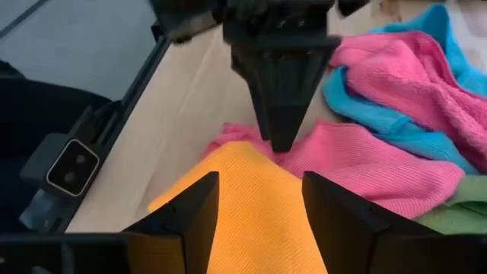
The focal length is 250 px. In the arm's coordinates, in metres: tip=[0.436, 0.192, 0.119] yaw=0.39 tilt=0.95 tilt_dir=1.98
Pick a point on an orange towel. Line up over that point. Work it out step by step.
Orange towel: at (264, 243)
Where the gripper would land: (259, 229)
Gap right in the image ~ 0.003 m
Gap up in the image ~ -0.010 m
Image right, in the arm's axes = (cos(yaw), sin(yaw)) = (cos(0.39), sin(0.39)) = (0.925, 0.380)
Image up, in the arm's axes = (-sin(yaw), cos(yaw)) = (-0.380, 0.925)
Move = gap right * image right + gap up * image up = 0.003 * (0.925, 0.380) + (-0.010) * (-0.380, 0.925) = (0.007, -0.008) m
Goal = tip + move = (0.436, 0.192) + (0.007, -0.008) = (0.443, 0.184) m
Length of the move = sqrt(0.007**2 + (-0.008)**2) = 0.011 m
Lined up already (within 0.02 m)? 0.011 < 0.02, so yes
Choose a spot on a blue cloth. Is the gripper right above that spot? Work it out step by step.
Blue cloth: at (393, 126)
Where the gripper would land: (259, 229)
Gap right in the image ~ 0.130 m
Gap up in the image ~ 0.092 m
Image right, in the arm's axes = (cos(yaw), sin(yaw)) = (cos(0.39), sin(0.39)) = (0.925, 0.380)
Image up, in the arm's axes = (-sin(yaw), cos(yaw)) = (-0.380, 0.925)
Move = gap right * image right + gap up * image up = 0.130 * (0.925, 0.380) + 0.092 * (-0.380, 0.925) = (0.085, 0.135) m
Goal = tip + move = (0.436, 0.192) + (0.085, 0.135) = (0.521, 0.327) m
Length of the move = sqrt(0.085**2 + 0.135**2) = 0.160 m
Lined up (within 0.02 m)? 0.160 >= 0.02, so no
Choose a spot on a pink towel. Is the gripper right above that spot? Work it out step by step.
Pink towel: at (399, 75)
Where the gripper would land: (259, 229)
Gap right in the image ~ 0.151 m
Gap up in the image ~ 0.148 m
Image right, in the arm's axes = (cos(yaw), sin(yaw)) = (cos(0.39), sin(0.39)) = (0.925, 0.380)
Image up, in the arm's axes = (-sin(yaw), cos(yaw)) = (-0.380, 0.925)
Move = gap right * image right + gap up * image up = 0.151 * (0.925, 0.380) + 0.148 * (-0.380, 0.925) = (0.083, 0.194) m
Goal = tip + move = (0.436, 0.192) + (0.083, 0.194) = (0.519, 0.386) m
Length of the move = sqrt(0.083**2 + 0.194**2) = 0.211 m
Lined up (within 0.02 m)? 0.211 >= 0.02, so no
